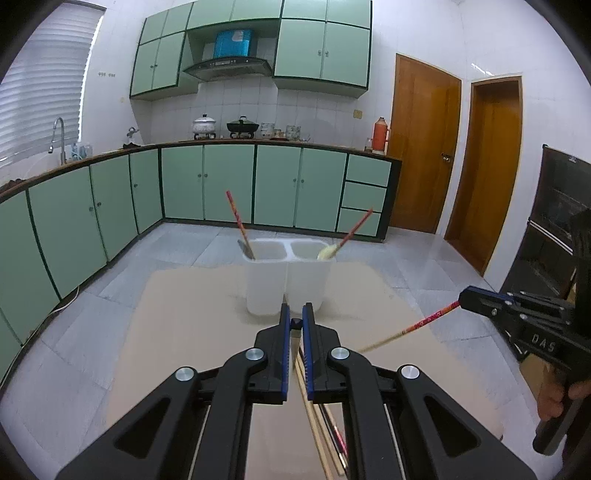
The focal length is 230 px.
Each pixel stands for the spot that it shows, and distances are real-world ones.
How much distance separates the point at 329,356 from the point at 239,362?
32 millimetres

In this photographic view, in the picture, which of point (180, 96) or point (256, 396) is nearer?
point (256, 396)

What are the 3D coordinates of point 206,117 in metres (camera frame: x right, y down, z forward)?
(-0.829, -1.248, 1.738)

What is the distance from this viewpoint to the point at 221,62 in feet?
4.465

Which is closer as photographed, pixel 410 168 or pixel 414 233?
pixel 410 168

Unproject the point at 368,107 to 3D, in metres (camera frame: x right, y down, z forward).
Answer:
(0.741, -1.460, 1.874)

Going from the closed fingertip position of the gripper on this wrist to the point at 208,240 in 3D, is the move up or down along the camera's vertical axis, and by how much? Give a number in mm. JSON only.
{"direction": "up", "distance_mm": 125}

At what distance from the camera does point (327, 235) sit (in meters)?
1.974

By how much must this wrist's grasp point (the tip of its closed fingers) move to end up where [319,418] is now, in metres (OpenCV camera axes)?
(0.031, 0.178, 0.100)

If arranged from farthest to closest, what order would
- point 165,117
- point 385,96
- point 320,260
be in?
point 165,117, point 385,96, point 320,260

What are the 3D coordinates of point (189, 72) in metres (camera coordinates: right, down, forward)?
(-0.968, -1.640, 1.420)

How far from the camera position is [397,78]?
1668 millimetres

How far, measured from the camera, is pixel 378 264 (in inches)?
64.72

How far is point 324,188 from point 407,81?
1602 mm

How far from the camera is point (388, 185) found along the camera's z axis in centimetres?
172.4

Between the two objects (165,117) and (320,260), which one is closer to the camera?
(320,260)

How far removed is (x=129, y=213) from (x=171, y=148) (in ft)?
2.263

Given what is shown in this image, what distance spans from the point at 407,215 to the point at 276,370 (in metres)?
2.699

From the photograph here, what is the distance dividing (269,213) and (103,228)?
134.6 cm

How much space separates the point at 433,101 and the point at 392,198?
1370 millimetres

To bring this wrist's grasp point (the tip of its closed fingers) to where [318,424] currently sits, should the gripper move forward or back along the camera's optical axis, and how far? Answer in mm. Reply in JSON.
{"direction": "forward", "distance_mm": 95}

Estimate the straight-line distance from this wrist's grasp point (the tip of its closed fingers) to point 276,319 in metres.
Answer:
0.281

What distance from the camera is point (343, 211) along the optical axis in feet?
6.115

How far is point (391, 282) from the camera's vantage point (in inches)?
56.91

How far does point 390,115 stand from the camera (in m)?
1.887

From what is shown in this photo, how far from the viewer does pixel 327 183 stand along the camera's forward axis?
1763 mm

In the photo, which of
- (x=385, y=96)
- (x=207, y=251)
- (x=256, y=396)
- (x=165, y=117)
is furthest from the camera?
(x=165, y=117)
